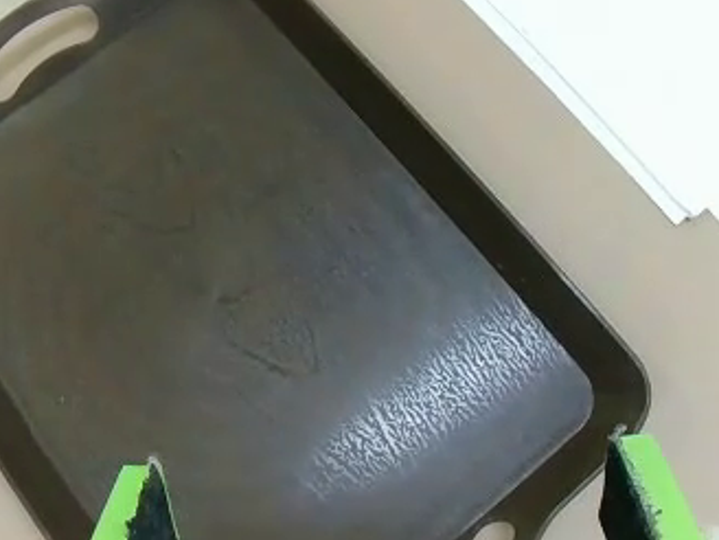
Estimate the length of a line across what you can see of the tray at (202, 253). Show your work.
Physical size ≈ 29.3 cm
Opposite edges: (27, 506), (439, 141)
Apparent size = sqrt((439 - 27)^2 + (506 - 141)^2) = 550 px
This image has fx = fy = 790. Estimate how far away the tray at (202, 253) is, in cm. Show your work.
Distance = focal length * physical size / apparent size = 790 * 29.3 / 550 = 42.1 cm
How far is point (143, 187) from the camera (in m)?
0.436
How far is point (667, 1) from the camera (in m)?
0.477
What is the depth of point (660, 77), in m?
0.461
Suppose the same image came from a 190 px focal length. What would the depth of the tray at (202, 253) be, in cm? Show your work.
Distance = focal length * physical size / apparent size = 190 * 29.3 / 550 = 10.1 cm
